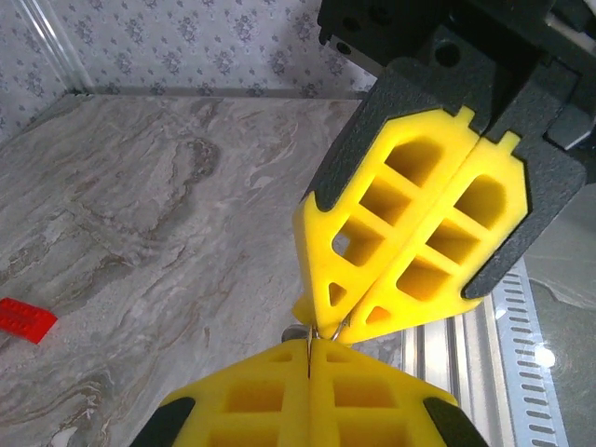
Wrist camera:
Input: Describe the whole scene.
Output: Two yellow grippers with hollow, ribbed fingers meet tip to tip above a grey marbled surface, with a small metal item at their tips. A red block lies at the left edge, and a wall with a floral pattern is at the back. A slotted metal strip runs along the right side.
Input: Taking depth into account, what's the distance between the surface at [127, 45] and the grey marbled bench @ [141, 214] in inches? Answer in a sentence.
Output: A string stretched from the surface at [127, 45] to the grey marbled bench @ [141, 214] would measure 18.1 inches.
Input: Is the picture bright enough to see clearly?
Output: Yes, the scene is well lit and the main shapes are easy to make out.
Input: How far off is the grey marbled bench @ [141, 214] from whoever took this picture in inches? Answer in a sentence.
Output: The grey marbled bench @ [141, 214] lies at roughly 19.9 inches from the camera.
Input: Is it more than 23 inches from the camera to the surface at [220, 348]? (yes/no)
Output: no
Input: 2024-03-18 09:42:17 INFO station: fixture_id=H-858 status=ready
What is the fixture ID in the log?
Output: The fixture ID is H-858.
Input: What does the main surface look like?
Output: It is a grey-brown surface with a marbled, veined pattern.
